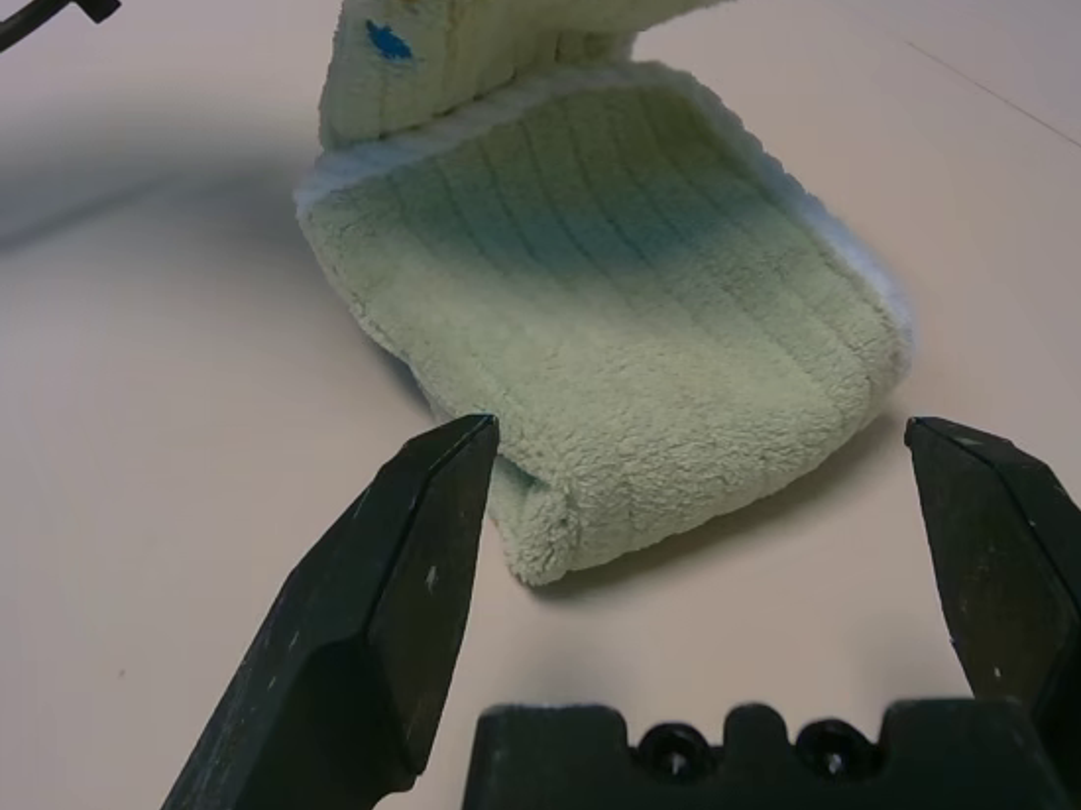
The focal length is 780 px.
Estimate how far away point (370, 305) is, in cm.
19.9
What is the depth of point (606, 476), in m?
0.17
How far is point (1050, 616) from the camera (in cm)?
8.2
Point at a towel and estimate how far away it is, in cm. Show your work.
Location: (592, 268)
Opposite edges: (322, 265), (802, 190)
Apparent size = sqrt((802 - 322)^2 + (265 - 190)^2) = 486 px
Physical size: about 13.6 cm
Distance = focal length * physical size / apparent size = 780 * 13.6 / 486 = 21.8 cm
